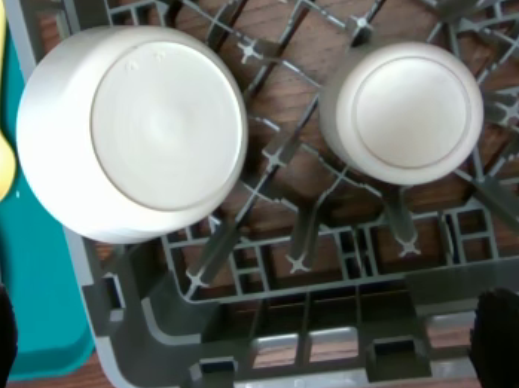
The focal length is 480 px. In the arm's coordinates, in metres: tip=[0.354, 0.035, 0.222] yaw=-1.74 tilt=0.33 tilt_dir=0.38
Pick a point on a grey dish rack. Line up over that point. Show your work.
Grey dish rack: at (222, 302)
Spot straight below the gripper: (306, 139)
Error right in the picture ≈ -0.053 m
Error up in the picture ≈ -0.112 m
Picture right, in the arm's axes = (cos(yaw), sin(yaw)) = (cos(-1.74), sin(-1.74)) = (-0.168, -0.986)
Picture up, in the arm's axes = (-sin(yaw), cos(yaw)) = (0.986, -0.168)
Move = error right × picture right + error up × picture up = -0.053 × (-0.168, -0.986) + (-0.112) × (0.986, -0.168) = (-0.102, 0.071) m
Goal = tip + move = (0.354, 0.035) + (-0.102, 0.071) = (0.252, 0.106) m
Distance to move = √((-0.102)² + 0.071²) = 0.124 m
Lined up before moving (within 0.02 m)? 0.124 ≥ 0.02, so no
